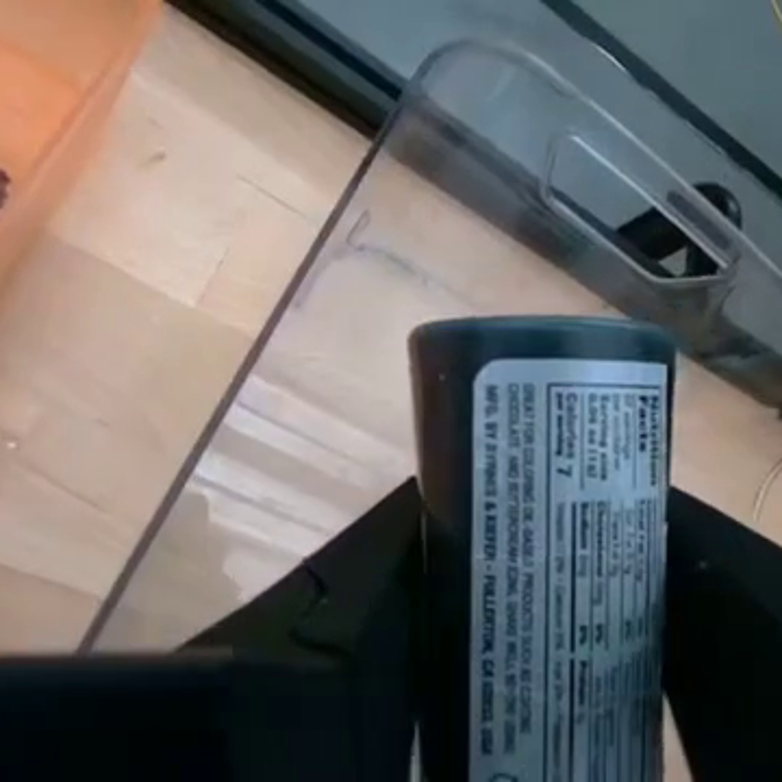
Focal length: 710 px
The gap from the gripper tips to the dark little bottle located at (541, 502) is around 3.5 cm.
